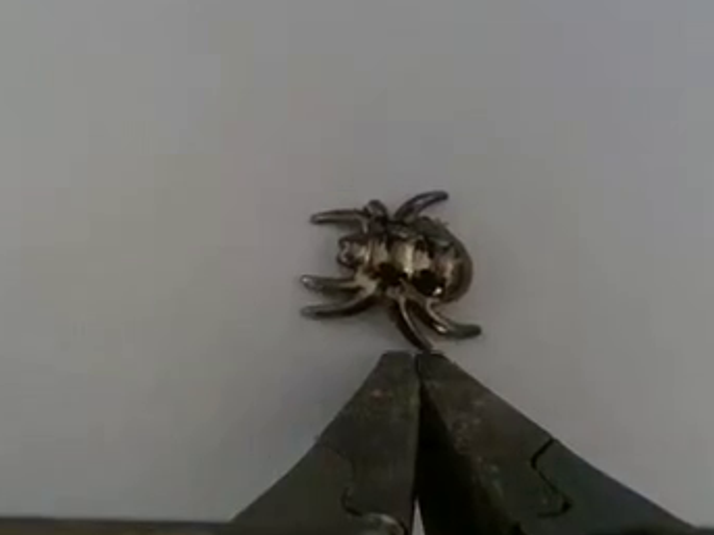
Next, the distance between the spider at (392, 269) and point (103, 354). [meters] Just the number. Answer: 0.047
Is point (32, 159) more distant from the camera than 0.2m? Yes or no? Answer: No
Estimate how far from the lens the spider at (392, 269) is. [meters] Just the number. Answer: 0.109
